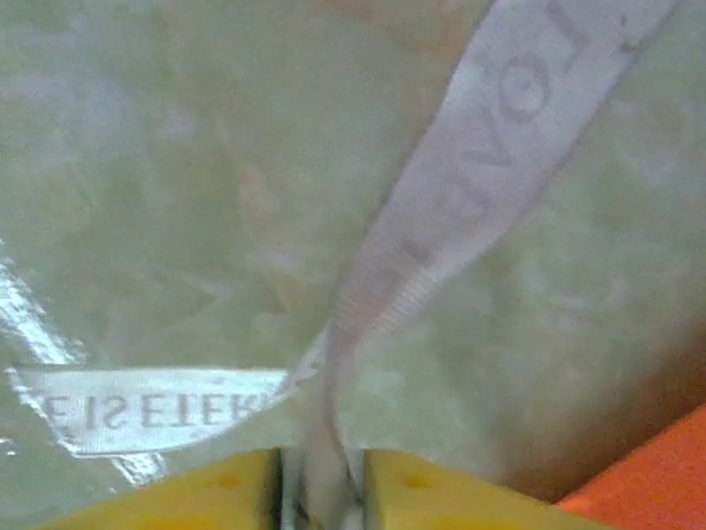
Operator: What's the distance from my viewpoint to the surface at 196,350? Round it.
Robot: 18 cm
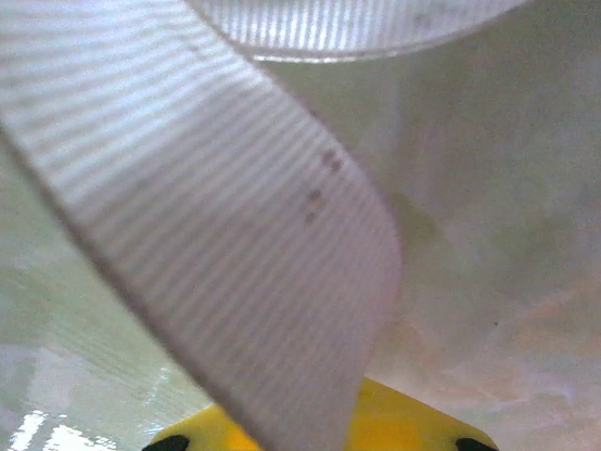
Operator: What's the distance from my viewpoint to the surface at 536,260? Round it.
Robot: 7 cm
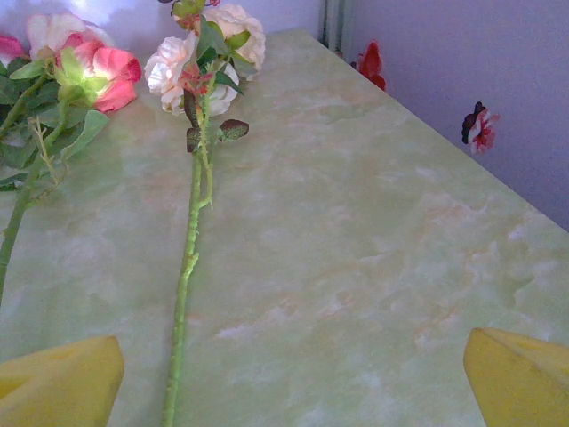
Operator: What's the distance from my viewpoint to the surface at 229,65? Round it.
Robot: 31 cm
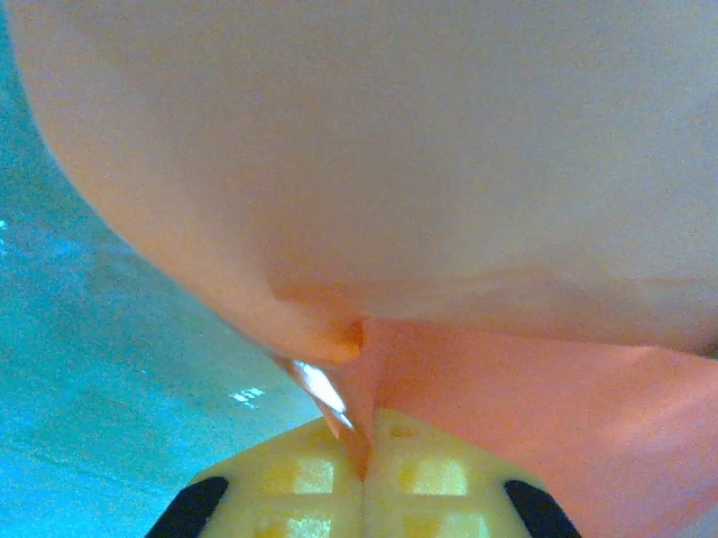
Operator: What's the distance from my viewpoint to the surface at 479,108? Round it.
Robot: 8 cm
